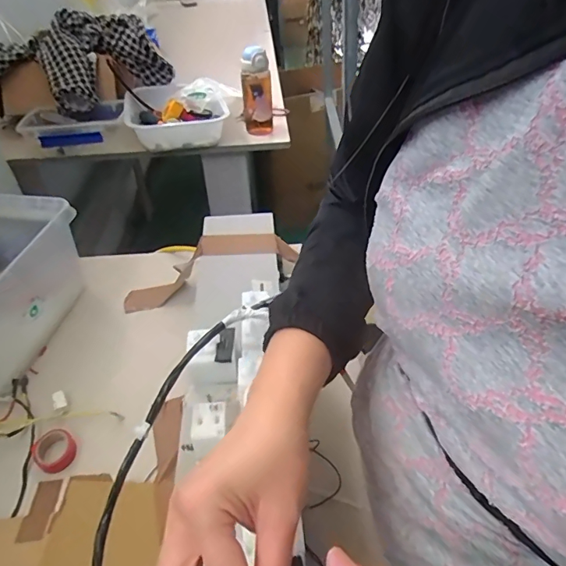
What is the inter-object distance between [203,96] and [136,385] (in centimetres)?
91.6

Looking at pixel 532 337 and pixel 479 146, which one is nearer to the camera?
pixel 532 337

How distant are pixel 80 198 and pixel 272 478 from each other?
78.35 inches

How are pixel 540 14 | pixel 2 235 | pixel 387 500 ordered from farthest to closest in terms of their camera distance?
pixel 2 235
pixel 387 500
pixel 540 14

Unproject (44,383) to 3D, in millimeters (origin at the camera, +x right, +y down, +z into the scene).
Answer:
(-311, 130, 576)

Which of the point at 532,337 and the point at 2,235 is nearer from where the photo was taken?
the point at 532,337

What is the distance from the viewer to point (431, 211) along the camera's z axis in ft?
0.78

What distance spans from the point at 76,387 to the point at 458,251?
515mm

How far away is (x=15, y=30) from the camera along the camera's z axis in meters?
1.34

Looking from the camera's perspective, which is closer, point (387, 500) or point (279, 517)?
point (279, 517)

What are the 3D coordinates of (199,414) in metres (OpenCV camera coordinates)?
(-0.077, 0.121, 0.408)

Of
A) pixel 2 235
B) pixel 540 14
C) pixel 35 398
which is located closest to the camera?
pixel 540 14

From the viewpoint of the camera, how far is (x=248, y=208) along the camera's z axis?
4.266 feet

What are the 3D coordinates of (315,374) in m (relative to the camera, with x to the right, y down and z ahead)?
(0.023, 0.064, 0.308)

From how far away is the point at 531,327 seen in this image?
192mm

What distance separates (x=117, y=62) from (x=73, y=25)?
161 mm

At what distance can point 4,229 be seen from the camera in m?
0.77

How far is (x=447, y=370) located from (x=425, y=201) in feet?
0.30

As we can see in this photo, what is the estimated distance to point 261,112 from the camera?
1.15 meters

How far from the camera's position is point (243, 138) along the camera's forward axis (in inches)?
50.76

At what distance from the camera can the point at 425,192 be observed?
9.49 inches

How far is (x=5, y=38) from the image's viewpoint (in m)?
1.28

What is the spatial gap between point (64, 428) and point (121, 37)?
1.11 metres
